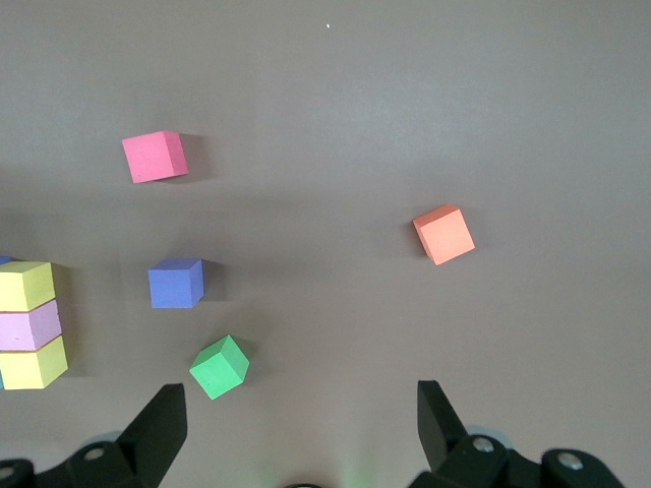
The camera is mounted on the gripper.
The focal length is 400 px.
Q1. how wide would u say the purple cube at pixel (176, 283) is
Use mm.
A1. 78 millimeters

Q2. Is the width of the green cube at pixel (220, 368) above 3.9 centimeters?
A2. yes

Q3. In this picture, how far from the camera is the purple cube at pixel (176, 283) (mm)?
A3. 564 millimeters

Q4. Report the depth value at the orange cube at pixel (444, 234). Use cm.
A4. 54.9 centimeters

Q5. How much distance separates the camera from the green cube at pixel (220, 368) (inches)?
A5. 23.4 inches

